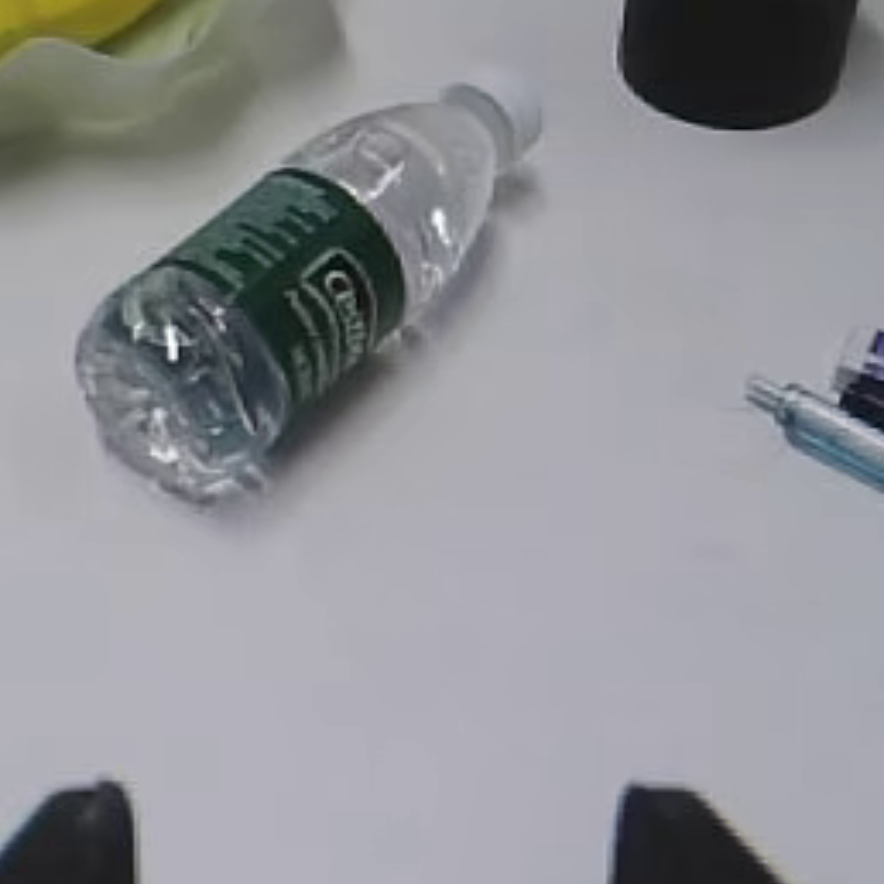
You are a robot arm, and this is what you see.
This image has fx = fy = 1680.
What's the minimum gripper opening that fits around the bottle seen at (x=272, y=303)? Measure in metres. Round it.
0.06 metres

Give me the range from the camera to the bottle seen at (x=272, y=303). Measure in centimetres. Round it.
44 centimetres

